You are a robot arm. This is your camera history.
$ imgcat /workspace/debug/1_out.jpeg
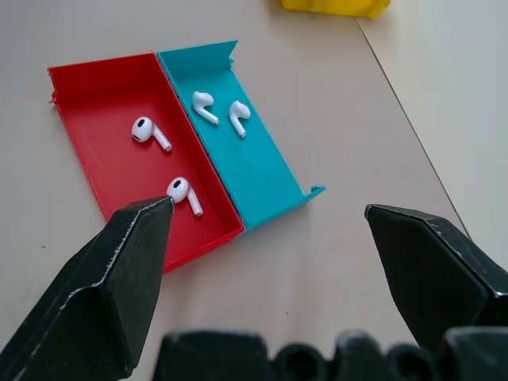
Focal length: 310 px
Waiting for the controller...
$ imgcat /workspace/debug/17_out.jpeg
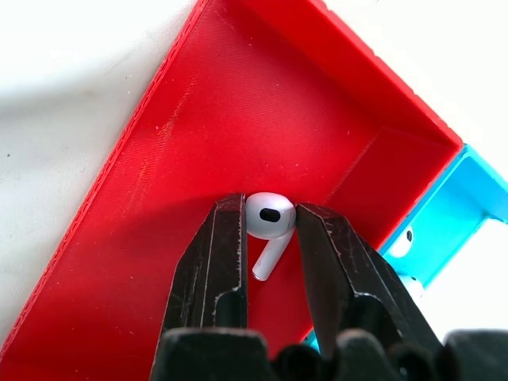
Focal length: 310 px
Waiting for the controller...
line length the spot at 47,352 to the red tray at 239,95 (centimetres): 10.7
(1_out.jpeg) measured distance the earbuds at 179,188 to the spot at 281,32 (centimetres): 22.0
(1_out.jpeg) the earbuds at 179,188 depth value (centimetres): 21.3
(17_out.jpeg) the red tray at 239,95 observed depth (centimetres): 9.0
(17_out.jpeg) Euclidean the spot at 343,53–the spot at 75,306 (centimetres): 10.9
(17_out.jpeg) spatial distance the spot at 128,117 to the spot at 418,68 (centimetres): 9.4
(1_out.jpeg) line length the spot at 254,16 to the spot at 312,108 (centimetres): 12.0
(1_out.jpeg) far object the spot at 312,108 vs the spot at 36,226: spot at 312,108
